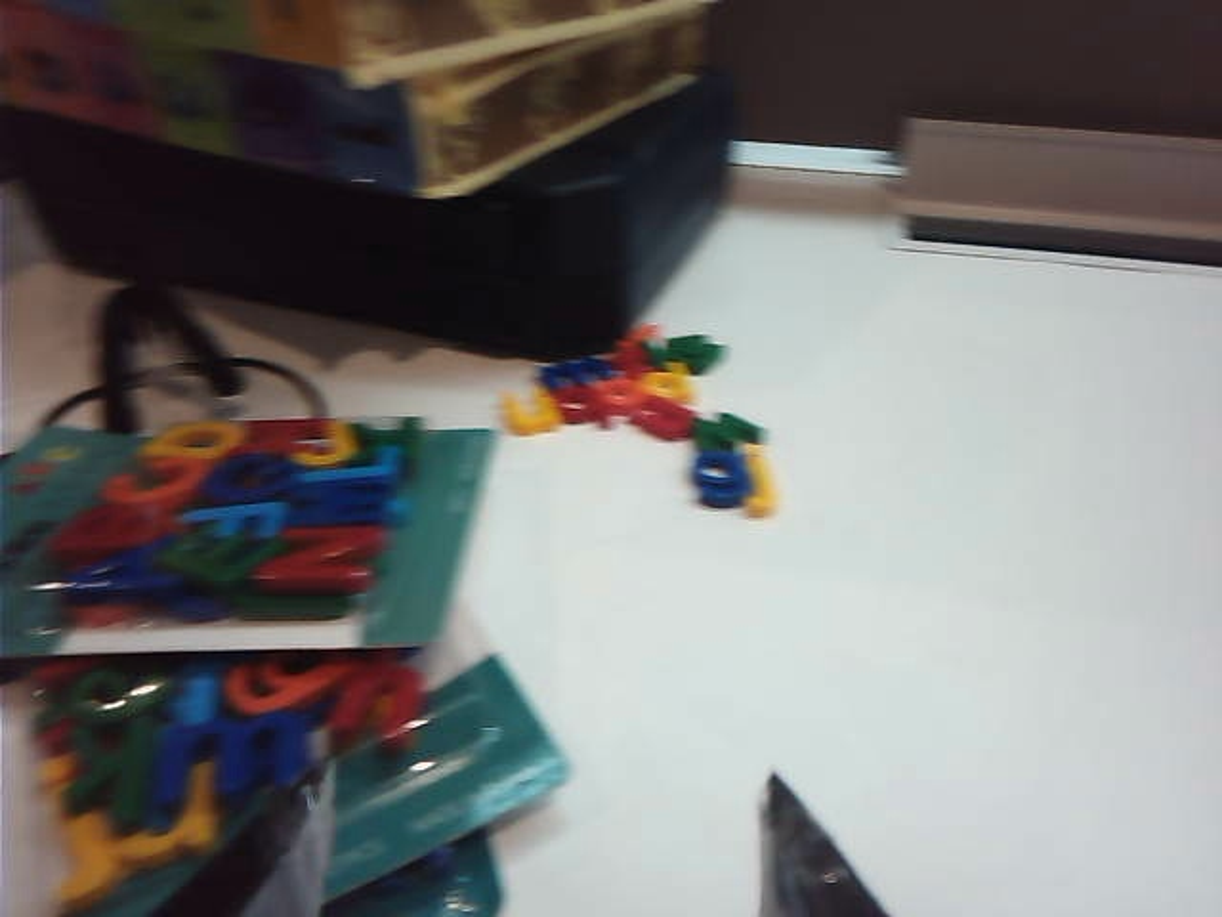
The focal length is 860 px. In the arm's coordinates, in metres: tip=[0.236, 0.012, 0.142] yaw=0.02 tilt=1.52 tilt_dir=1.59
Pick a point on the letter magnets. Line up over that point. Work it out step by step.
Letter magnets: pixel (640, 402)
Where the gripper would land: below the picture
Gap right in the picture ≈ 0.014 m
Gap up in the picture ≈ 0.284 m
Picture right, in the arm's axes = (cos(yaw), sin(yaw)) = (cos(0.02), sin(0.02)) = (1.000, 0.020)
Picture up, in the arm's axes = (-sin(yaw), cos(yaw)) = (-0.020, 1.000)
Move = gap right · picture right + gap up · picture up = 0.014 · (1.000, 0.020) + 0.284 · (-0.020, 1.000) = (0.008, 0.284) m
Target = tip + move = (0.236, 0.012) + (0.008, 0.284) = (0.244, 0.296) m
Length of the move = √(0.008² + 0.284²) = 0.284 m
Lined up already (within 0.02 m)? 0.284 ≥ 0.02, so no
